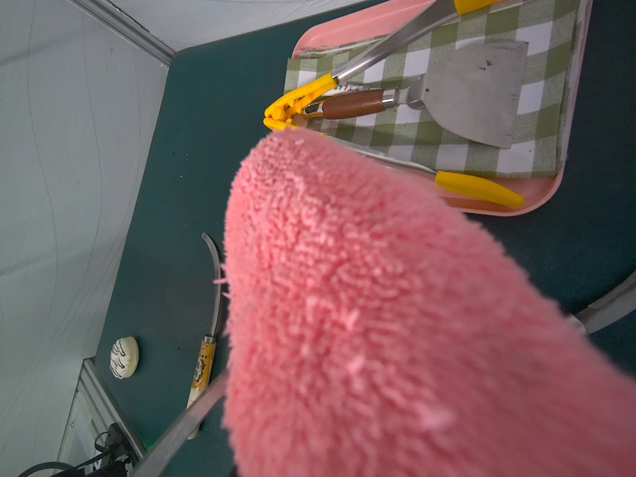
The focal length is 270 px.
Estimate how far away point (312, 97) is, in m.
0.34
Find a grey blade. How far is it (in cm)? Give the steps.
Location: (470, 86)
Opposite edges: (457, 134), (472, 45)
Size in pixels = √((472 - 457)² + (134 - 45)²) = 90 px
True size ≈ 8.1 cm
Distance = focal length · true size / size in pixels = 270 · 8.1 / 90 = 24.3 cm
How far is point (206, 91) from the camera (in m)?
0.55
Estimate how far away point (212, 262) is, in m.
0.45
